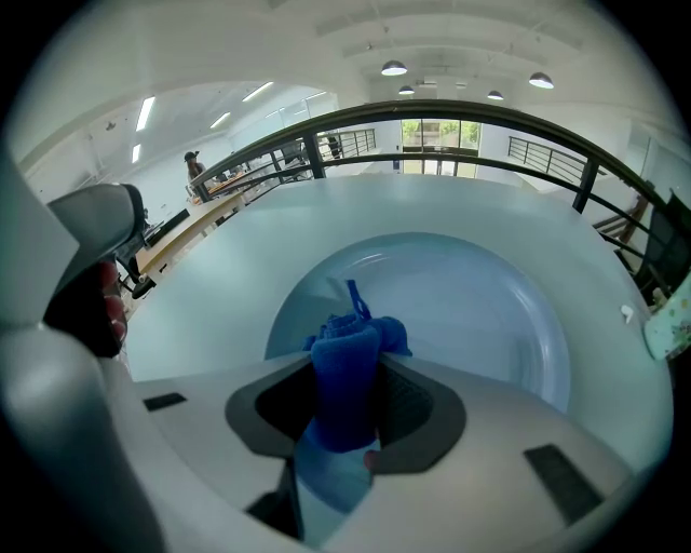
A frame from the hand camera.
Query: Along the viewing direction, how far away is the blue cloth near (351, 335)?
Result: Estimated at 9.0 centimetres.
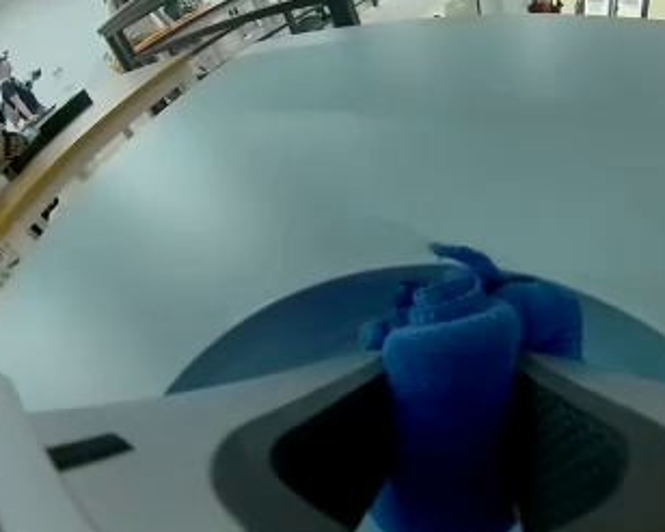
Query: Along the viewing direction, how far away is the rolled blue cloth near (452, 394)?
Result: Estimated at 8.7 centimetres.
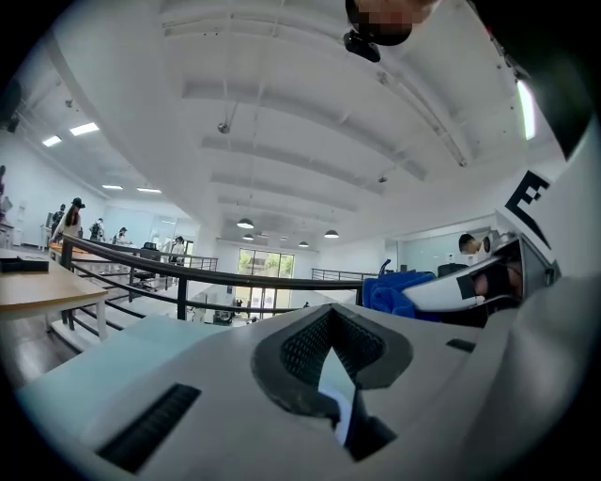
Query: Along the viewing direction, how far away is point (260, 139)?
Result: Estimated at 283.9 centimetres.
